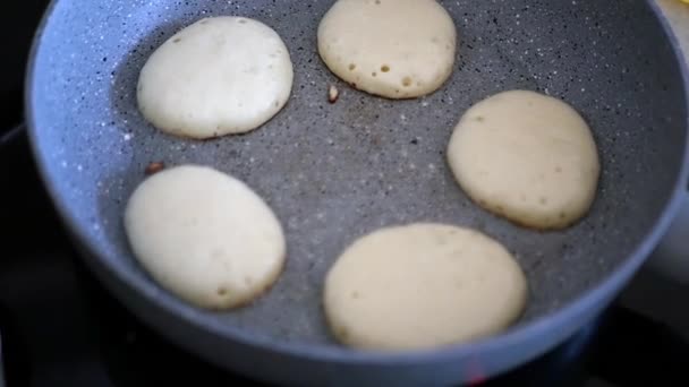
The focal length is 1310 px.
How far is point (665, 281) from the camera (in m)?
0.55
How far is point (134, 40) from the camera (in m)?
0.61
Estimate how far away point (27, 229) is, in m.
0.56
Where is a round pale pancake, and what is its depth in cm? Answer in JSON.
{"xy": [422, 289], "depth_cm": 50.7}
